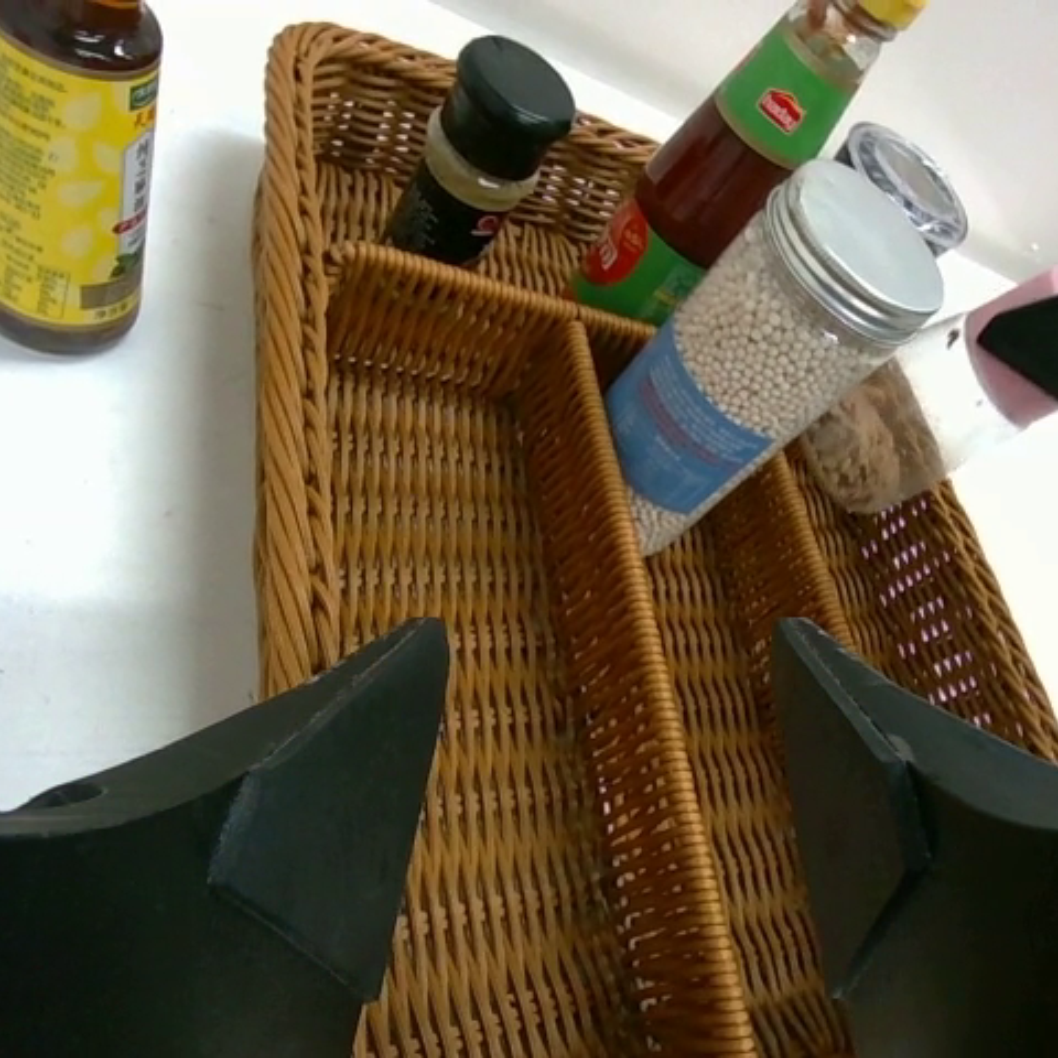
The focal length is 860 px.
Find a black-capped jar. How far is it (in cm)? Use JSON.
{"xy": [508, 109], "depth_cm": 26.6}
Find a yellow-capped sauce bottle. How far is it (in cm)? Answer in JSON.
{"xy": [67, 67], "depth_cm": 19.6}
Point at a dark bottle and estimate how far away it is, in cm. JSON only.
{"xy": [768, 120], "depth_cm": 28.1}
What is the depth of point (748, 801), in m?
0.31
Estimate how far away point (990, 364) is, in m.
0.29
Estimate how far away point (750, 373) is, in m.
0.26
